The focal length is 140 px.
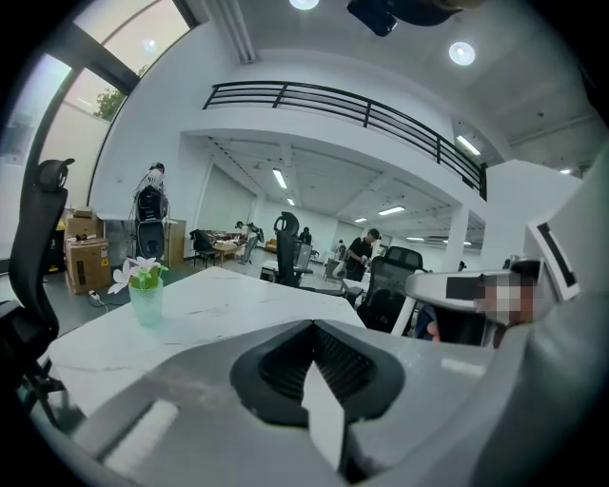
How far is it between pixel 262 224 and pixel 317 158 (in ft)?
10.034

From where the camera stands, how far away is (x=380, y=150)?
1642 millimetres

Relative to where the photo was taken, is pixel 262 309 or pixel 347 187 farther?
pixel 347 187

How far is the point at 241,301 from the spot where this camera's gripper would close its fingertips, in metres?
0.417

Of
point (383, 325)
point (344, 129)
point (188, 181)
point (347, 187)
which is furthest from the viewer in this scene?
point (347, 187)

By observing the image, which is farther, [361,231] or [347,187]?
[361,231]

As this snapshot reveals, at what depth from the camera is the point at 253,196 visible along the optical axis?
463.3 centimetres

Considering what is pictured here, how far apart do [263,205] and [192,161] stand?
268.3 centimetres

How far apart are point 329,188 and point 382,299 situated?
343.4 centimetres

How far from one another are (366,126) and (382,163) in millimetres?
690

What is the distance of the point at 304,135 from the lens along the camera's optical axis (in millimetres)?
1642

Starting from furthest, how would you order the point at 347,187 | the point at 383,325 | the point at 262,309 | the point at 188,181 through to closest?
the point at 347,187 > the point at 188,181 > the point at 383,325 > the point at 262,309

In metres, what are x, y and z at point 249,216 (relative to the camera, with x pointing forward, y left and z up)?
(4.731, 1.999, 1.052)

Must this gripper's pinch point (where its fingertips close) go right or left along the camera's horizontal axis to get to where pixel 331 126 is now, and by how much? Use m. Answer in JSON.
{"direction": "right", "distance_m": 0.323}

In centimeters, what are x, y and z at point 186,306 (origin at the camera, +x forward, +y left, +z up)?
(30.8, 32.9, -16.5)

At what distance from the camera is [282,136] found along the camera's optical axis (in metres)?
1.732

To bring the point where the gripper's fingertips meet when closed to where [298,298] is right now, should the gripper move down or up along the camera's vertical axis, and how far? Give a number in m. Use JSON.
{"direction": "down", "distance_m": 0.167}

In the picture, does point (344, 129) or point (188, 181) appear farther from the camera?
point (188, 181)

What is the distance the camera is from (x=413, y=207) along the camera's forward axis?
319.5 centimetres

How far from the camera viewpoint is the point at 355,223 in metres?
4.894

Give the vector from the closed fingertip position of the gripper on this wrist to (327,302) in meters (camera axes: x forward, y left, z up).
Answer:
(0.504, -0.083, -0.199)

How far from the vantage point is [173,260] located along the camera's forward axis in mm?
2243

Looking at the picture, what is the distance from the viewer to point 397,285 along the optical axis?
1064mm

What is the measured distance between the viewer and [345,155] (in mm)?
1852

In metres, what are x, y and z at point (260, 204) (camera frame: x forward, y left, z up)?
(4.733, 1.632, 1.446)

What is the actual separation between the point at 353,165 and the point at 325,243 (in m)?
2.902

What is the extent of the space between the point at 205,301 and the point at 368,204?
14.807ft
